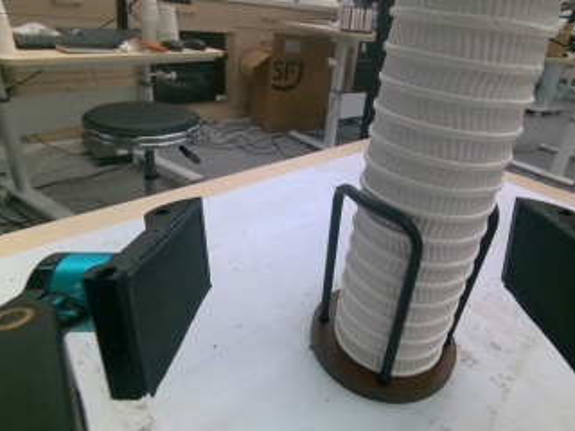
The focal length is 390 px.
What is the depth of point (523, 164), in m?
2.658
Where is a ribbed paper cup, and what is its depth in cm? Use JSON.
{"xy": [457, 146], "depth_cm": 18.1}
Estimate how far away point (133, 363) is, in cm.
6.8
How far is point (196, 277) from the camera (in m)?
0.093
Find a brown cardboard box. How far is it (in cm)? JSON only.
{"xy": [291, 74], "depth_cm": 260.1}
